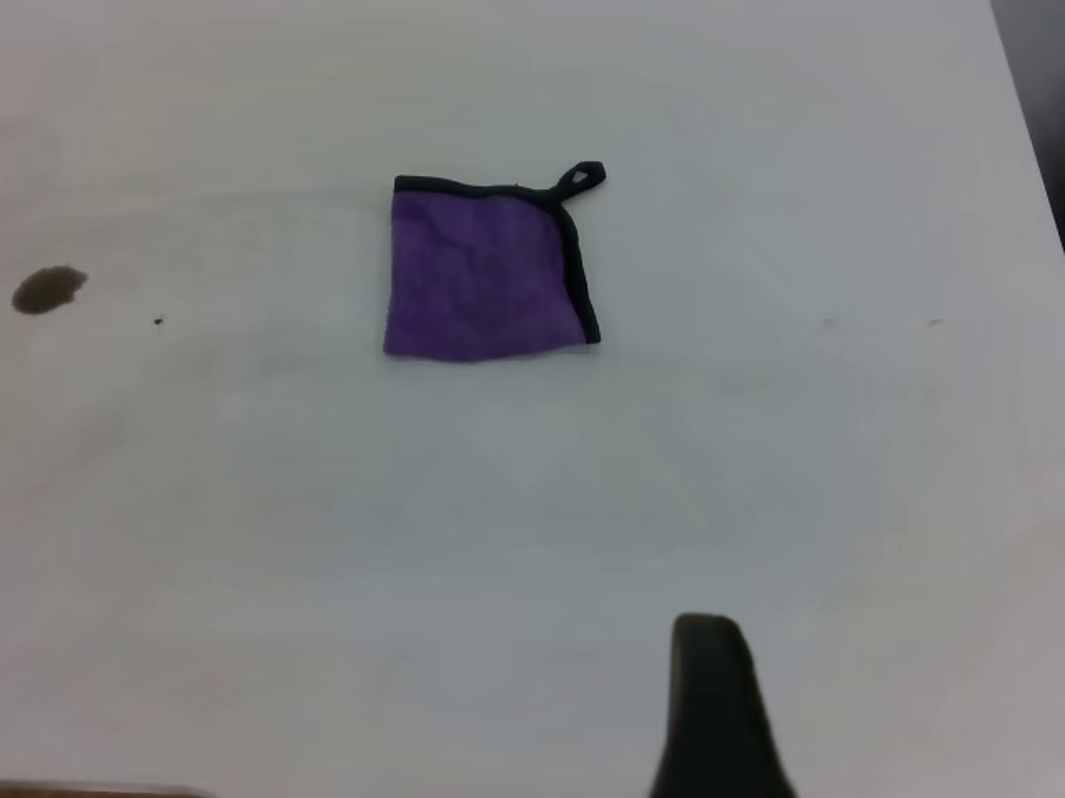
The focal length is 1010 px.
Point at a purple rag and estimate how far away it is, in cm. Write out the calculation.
Location: (490, 283)
Edge pixels: (394, 257), (582, 263)
Size in the image = √((582 − 394)² + (263 − 257)²) = 188 px
True size ≈ 10.6 cm
Distance = focal length × true size / size in the image = 1010 × 10.6 / 188 = 56.9 cm
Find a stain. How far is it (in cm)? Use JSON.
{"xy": [54, 286], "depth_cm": 56.9}
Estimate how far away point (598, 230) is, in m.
0.595
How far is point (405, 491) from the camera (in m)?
0.513
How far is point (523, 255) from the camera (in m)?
0.571
